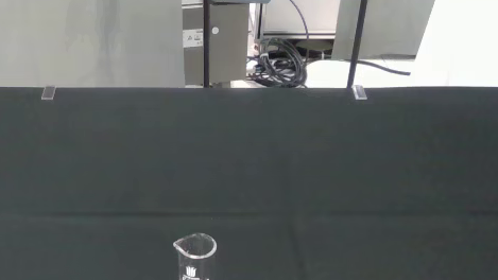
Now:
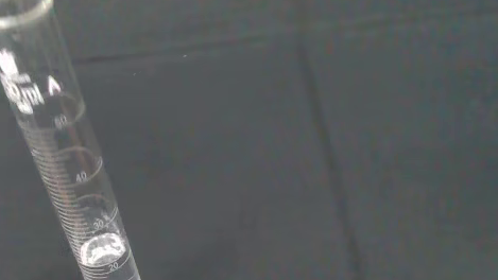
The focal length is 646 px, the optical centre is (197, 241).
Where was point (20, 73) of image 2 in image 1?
[196, 276]
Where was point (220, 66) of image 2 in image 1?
[235, 231]
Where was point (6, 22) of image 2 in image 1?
[196, 256]
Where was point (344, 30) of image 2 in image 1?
[316, 217]
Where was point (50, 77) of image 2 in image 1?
[207, 279]
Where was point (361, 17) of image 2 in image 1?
[327, 209]
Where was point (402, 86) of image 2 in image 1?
[353, 263]
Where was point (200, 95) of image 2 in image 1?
[223, 252]
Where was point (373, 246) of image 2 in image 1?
out of view
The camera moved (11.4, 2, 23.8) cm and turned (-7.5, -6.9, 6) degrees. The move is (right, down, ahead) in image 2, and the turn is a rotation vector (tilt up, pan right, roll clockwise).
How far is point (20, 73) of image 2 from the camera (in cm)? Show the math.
Match in image 1: (196, 276)
Lens distortion: small
With the camera's turn undone = (196, 276) rotated by (7.5, 6.9, -6) degrees = (273, 187)
Disparity in x = 273 − 20 = 253 px
Pixels from centre = 273 − 197 = 76 px
Depth = (focal length × move right − pixels from centre × move ahead) ÷ disparity = (646 × 11.4 − 76 × 23.8) ÷ 253 = (7364.4 − 1808.8) ÷ 253 = 5555.6 ÷ 253 = 22.0 cm
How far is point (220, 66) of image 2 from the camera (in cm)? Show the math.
Match in image 1: (235, 231)
Lens distortion: small
With the camera's turn undone = (235, 231) rotated by (7.5, 6.9, -6) degrees = (309, 137)
Disparity in x = 309 − 220 = 89 px
Pixels from centre = 309 − 197 = 112 px
Depth = (focal length × move right − pixels from centre × move ahead) ÷ disparity = (646 × 11.4 − 112 × 23.8) ÷ 89 = (7364.4 − 2665.6) ÷ 89 = 4698.8 ÷ 89 = 52.8 cm
